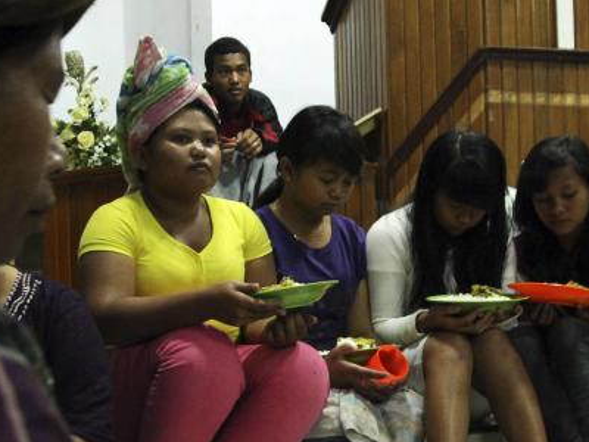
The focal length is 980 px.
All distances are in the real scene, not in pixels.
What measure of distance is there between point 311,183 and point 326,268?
0.85ft

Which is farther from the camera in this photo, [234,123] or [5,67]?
[234,123]

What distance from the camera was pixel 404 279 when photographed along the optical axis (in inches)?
107

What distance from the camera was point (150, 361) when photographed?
219 centimetres

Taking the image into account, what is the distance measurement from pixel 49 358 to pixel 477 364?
1.08 meters

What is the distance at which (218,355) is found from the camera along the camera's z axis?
7.11 ft

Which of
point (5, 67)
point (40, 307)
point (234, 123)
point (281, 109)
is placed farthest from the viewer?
point (281, 109)

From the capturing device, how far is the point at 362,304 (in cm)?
276

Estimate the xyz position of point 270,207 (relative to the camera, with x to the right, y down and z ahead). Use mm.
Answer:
(-67, -36, 2776)

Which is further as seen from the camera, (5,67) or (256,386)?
(256,386)

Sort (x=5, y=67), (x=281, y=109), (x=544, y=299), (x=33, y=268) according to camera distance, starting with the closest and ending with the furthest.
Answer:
(x=5, y=67)
(x=544, y=299)
(x=33, y=268)
(x=281, y=109)

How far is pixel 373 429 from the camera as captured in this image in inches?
96.0

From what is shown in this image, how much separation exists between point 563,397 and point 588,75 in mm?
1949

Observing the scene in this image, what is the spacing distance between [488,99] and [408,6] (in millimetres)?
761

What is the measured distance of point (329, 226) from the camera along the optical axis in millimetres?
2782

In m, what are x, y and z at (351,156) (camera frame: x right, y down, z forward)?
(0.15, -0.16, 2.57)

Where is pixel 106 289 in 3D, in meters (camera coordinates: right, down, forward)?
(-0.43, 0.16, 2.26)

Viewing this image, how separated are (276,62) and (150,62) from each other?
3.81 meters

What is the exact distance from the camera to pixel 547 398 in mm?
2680

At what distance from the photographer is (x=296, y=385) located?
224cm

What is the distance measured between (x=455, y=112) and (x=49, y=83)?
3.72 m

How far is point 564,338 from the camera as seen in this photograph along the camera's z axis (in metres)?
2.62

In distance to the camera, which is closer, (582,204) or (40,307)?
(40,307)
